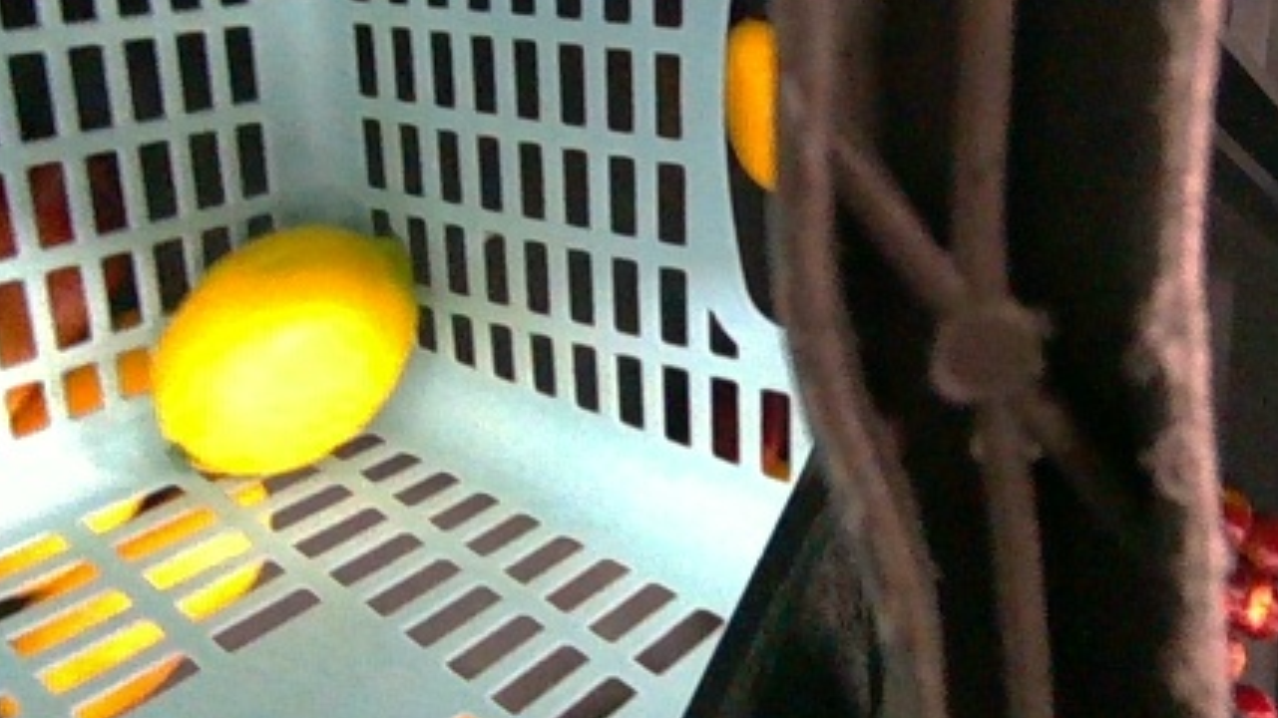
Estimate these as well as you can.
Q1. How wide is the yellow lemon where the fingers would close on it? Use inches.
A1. Around 3 inches.

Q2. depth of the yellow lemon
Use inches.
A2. Around 12 inches.

